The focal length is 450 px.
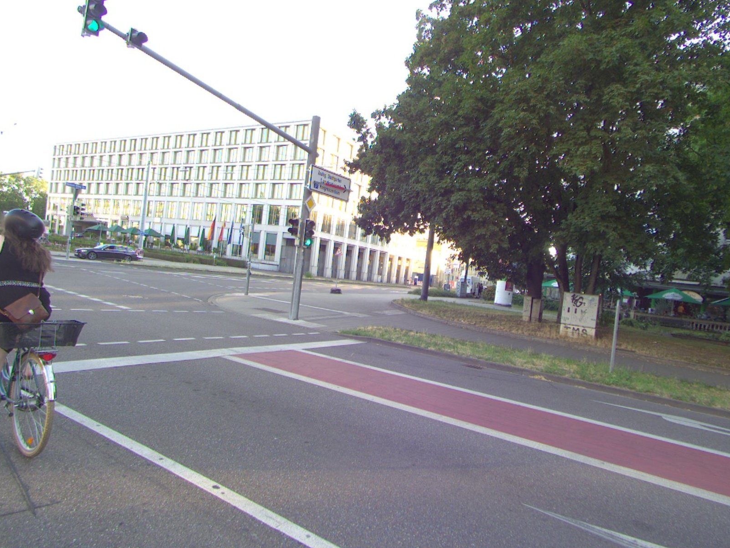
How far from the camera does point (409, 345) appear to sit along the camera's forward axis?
11.5m

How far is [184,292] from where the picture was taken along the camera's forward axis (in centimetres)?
1917

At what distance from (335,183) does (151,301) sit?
7.12 meters

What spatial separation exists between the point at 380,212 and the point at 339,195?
3.65m

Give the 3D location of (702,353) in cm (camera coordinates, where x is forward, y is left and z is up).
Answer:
(1456, -1110, -251)

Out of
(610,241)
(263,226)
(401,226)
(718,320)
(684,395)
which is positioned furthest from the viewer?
(263,226)

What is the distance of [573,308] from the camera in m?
15.6

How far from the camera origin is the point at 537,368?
10073mm

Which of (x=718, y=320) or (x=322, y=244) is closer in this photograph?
(x=718, y=320)

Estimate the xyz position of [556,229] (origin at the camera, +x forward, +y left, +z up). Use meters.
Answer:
(15.55, -6.65, 1.47)

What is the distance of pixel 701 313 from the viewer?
1638 inches

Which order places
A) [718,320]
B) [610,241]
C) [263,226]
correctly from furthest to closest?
[263,226], [718,320], [610,241]

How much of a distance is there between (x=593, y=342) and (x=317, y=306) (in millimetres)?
10785

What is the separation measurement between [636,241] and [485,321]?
7.18 metres

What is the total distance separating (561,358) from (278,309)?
10048 millimetres

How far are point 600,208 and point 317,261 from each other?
62368 mm

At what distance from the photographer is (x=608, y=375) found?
9674mm

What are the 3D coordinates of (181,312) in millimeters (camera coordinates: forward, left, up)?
(13277, 5360, -1092)

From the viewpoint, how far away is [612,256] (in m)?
12.0

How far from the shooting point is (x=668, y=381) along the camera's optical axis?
33.8 feet

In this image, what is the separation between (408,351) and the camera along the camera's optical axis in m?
11.4

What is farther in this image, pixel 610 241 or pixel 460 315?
pixel 460 315

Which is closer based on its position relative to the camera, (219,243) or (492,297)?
(492,297)
